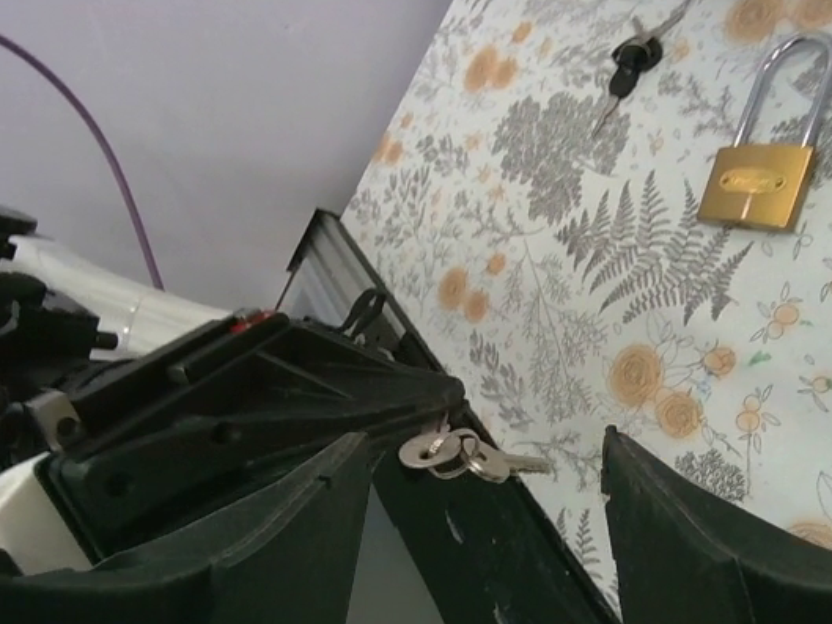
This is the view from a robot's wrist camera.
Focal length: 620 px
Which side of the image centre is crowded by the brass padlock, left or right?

right

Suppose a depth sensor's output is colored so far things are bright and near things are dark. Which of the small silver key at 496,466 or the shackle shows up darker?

the small silver key

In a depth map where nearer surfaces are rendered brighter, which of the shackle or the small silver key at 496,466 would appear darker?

the shackle

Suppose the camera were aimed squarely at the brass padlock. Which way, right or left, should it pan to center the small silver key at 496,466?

left

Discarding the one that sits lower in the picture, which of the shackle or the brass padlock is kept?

the shackle

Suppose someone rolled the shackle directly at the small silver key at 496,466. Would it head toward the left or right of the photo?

left

